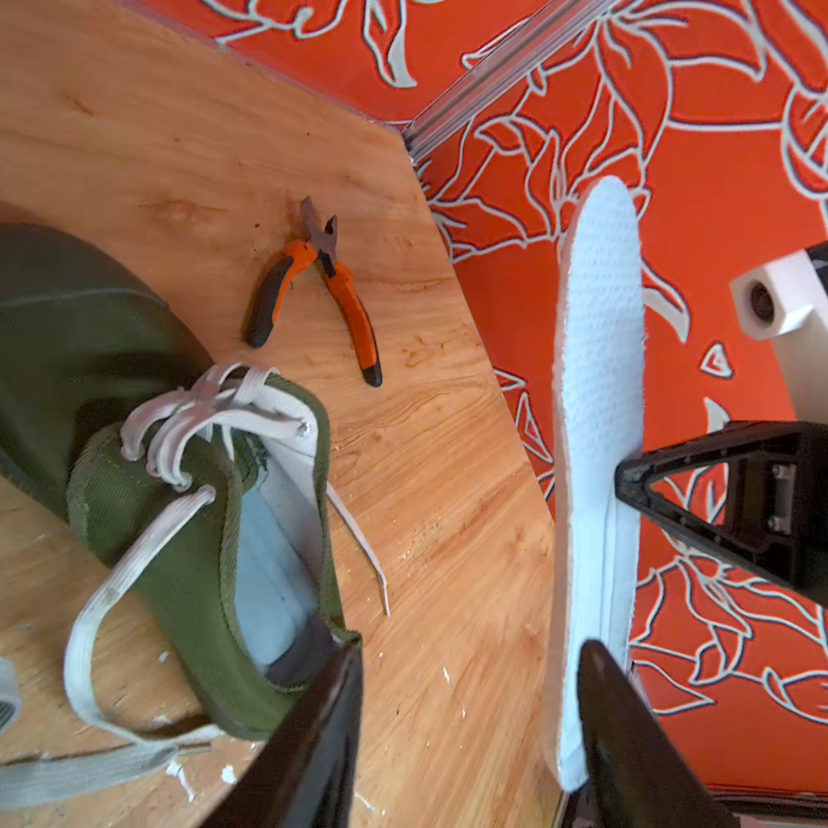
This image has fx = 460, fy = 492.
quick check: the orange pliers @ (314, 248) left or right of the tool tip Left
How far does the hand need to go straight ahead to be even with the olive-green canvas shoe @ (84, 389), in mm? About 120 millimeters
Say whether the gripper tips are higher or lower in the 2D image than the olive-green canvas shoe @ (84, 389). Lower
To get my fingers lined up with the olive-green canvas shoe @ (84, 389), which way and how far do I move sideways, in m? Left: 0.167 meters
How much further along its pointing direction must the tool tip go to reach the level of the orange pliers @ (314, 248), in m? About 0.341 meters
